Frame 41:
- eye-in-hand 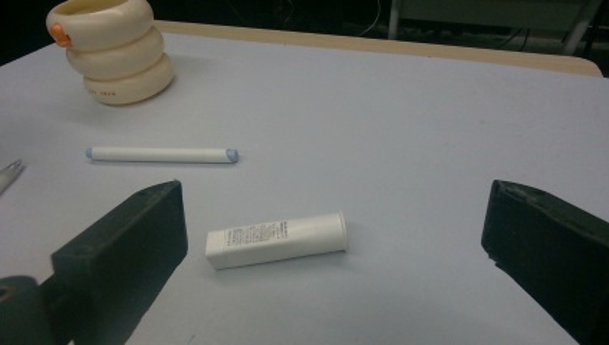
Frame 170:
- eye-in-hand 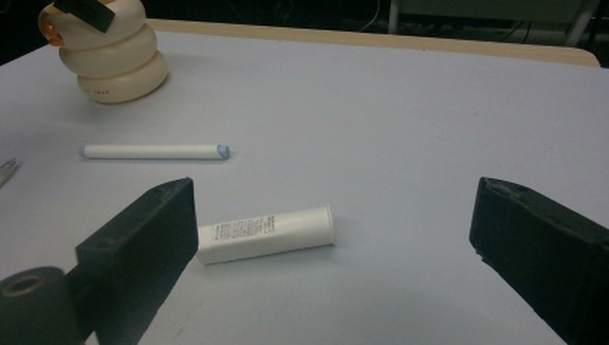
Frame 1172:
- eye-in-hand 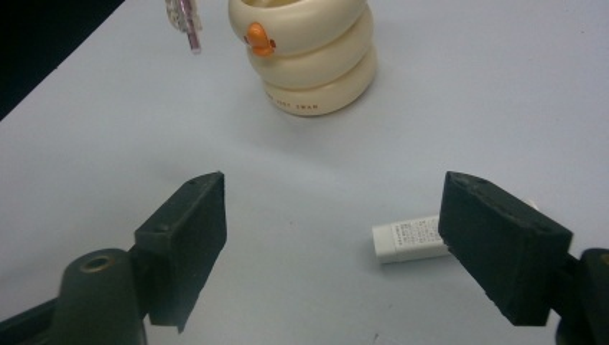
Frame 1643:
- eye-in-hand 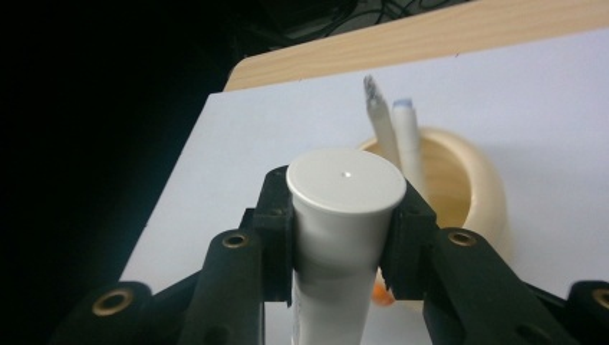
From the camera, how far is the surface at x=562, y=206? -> The surface at x=562, y=206 sits about 21 centimetres away.
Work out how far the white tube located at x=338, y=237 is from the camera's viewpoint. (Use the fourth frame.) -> Around 8 centimetres.
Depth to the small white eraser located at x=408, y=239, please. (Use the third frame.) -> The small white eraser located at x=408, y=239 sits about 18 centimetres away.
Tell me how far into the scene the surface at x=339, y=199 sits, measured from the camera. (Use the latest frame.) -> Roughly 8 centimetres.
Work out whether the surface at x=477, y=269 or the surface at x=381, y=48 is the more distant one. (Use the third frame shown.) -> The surface at x=381, y=48 is further away.
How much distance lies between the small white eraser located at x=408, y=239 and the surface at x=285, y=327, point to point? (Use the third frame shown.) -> Straight line: 9 centimetres.
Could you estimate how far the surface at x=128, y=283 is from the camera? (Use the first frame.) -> It's 6 centimetres away.
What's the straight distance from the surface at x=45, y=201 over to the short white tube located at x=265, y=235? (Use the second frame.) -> I get 20 centimetres.
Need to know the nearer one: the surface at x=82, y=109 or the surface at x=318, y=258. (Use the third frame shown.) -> That's the surface at x=318, y=258.
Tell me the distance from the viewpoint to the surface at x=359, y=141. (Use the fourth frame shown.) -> About 33 centimetres from the camera.
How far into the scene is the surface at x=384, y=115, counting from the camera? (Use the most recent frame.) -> Maybe 17 centimetres.
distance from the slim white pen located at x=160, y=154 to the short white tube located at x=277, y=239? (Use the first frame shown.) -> Close to 16 centimetres.
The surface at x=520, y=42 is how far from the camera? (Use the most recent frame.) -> 30 centimetres, roughly.
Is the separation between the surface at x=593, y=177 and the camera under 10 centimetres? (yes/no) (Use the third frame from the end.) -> No.
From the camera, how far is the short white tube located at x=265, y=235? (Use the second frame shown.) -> That's 19 centimetres.
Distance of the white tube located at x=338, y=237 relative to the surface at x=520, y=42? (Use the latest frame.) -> I'd say 33 centimetres.
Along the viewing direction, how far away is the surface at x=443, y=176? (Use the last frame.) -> It's roughly 19 centimetres from the lens.
